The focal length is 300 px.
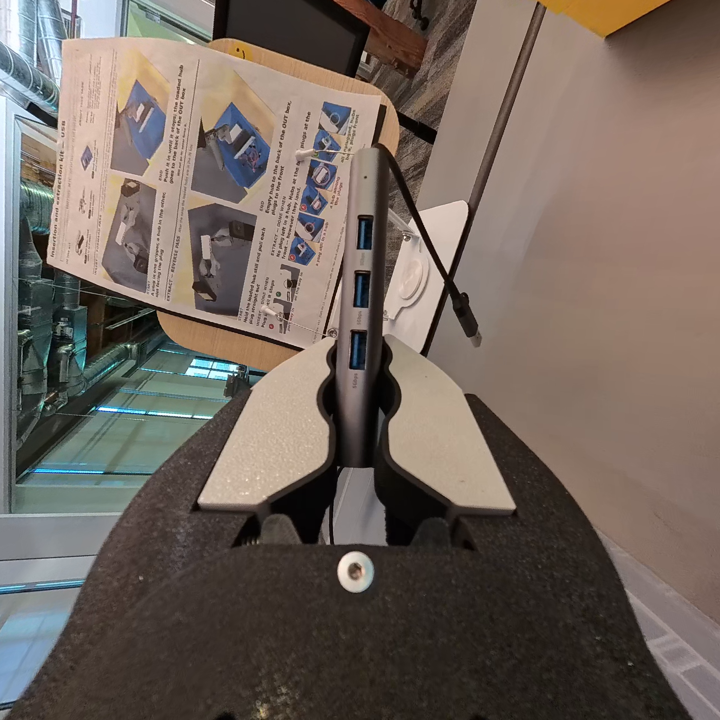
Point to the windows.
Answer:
[120, 411]

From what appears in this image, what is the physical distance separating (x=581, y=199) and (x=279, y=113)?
313 millimetres

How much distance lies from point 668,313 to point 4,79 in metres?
3.448

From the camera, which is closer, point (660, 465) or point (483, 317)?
point (660, 465)

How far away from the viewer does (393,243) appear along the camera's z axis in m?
2.258

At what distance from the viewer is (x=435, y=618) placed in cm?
4.4

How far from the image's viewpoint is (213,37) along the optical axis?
64.9 centimetres

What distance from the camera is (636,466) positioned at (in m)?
0.192

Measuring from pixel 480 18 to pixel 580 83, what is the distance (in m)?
0.305

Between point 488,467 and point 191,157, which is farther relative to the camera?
point 191,157

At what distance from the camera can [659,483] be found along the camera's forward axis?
0.181 meters

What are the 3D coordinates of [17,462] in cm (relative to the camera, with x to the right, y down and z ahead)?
(-355.4, 105.9, 313.1)

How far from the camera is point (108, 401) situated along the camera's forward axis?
4872 millimetres

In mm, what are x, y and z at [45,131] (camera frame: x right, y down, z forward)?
(-2082, -1512, 1998)

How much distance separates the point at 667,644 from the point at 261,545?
182mm

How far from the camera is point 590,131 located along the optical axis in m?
0.260

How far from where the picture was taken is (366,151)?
0.349ft

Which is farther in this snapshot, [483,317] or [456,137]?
[456,137]
